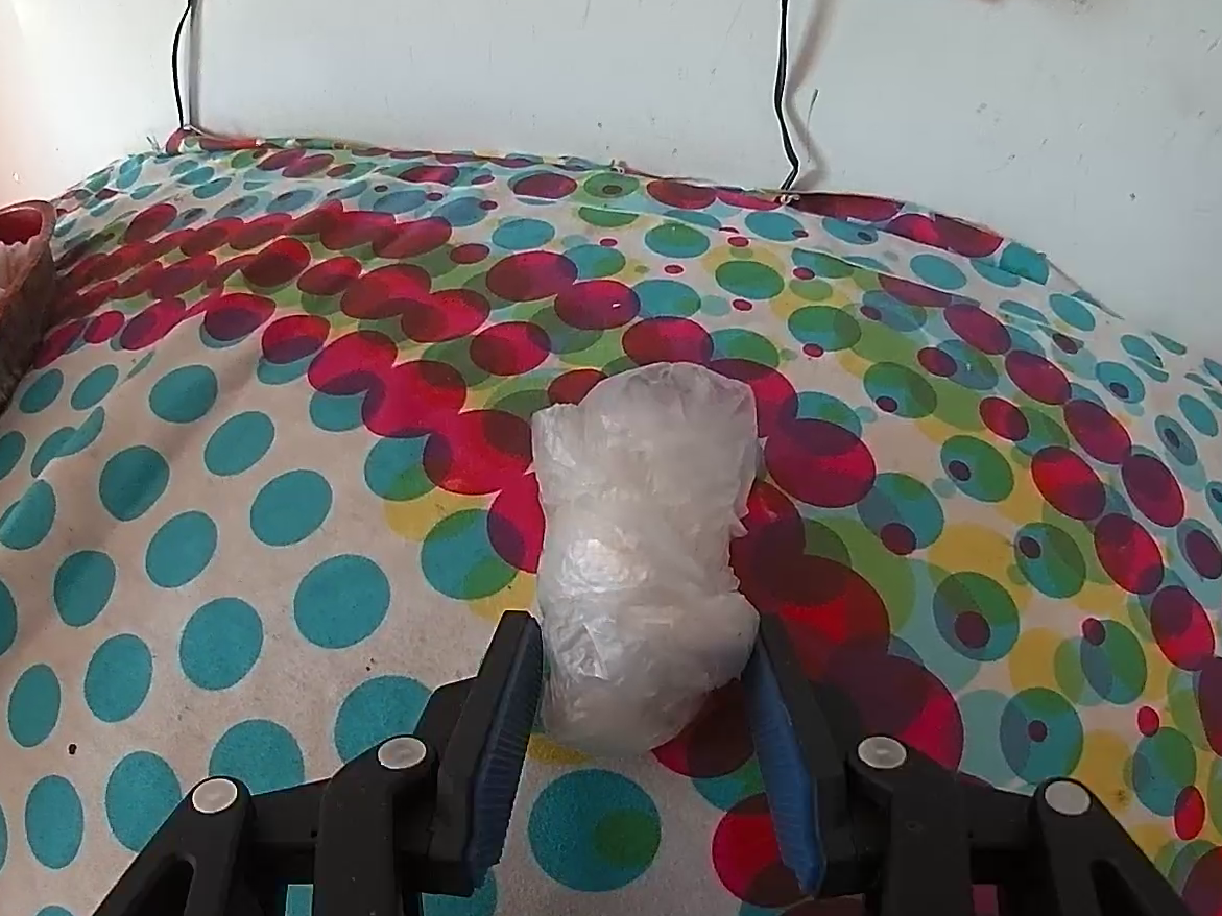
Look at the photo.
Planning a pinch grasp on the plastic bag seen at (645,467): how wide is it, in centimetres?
About 3.2 cm across.
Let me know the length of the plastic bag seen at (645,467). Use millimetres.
Maybe 71 mm.
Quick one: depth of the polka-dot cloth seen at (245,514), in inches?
The polka-dot cloth seen at (245,514) sits about 5.9 in away.
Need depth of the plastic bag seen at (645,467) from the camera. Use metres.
I'd estimate 0.113 m.
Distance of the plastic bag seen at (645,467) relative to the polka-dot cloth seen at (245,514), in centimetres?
~11.3 cm
